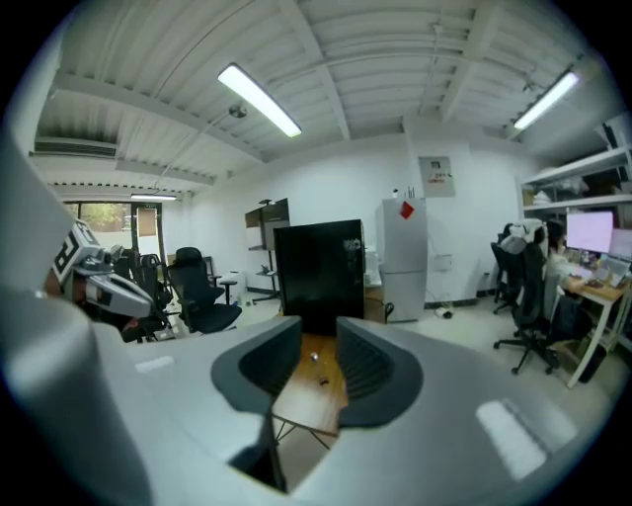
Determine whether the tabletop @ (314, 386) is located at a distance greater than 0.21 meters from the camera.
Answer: yes
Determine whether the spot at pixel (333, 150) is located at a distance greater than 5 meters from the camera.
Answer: no
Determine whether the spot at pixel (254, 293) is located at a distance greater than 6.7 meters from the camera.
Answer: no
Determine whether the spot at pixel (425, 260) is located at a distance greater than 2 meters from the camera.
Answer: no
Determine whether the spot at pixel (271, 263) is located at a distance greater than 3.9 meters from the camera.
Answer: no
